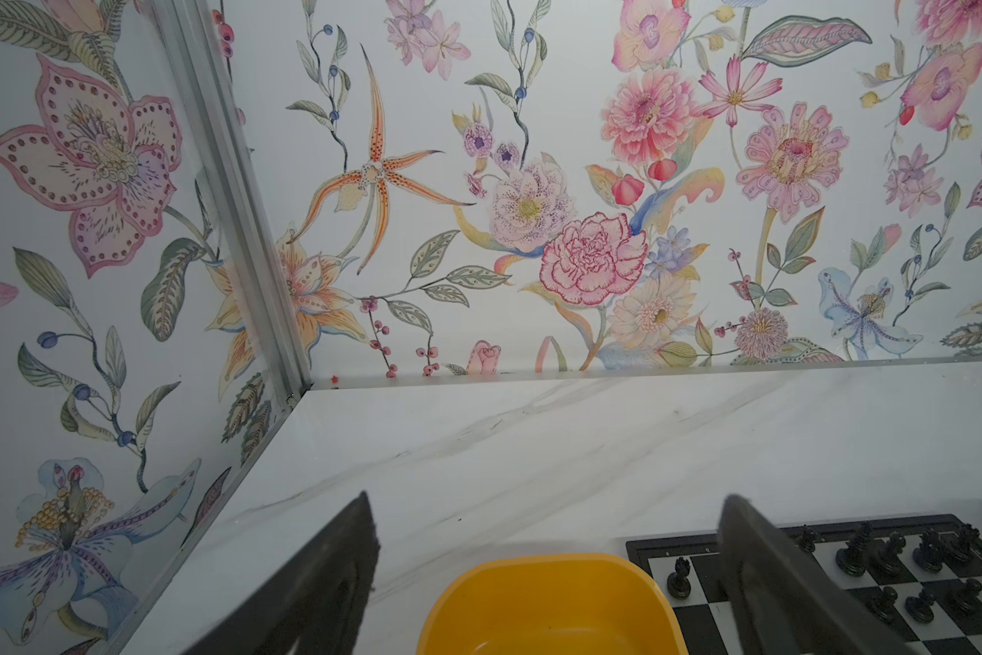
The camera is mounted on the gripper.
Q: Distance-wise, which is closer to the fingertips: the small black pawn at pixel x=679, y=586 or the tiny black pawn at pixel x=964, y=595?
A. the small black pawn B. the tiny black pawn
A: A
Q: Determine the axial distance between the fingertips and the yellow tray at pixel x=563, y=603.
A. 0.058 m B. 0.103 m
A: B
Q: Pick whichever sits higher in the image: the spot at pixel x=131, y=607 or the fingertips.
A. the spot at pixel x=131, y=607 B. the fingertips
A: B
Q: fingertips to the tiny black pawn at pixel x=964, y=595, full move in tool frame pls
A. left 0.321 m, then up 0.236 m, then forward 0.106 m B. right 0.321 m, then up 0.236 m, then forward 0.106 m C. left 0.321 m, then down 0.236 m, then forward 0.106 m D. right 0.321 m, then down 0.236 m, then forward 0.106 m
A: D
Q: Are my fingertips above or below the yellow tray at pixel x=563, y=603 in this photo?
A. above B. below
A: A
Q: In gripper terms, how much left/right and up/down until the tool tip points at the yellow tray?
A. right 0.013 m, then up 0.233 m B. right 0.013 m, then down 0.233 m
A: B
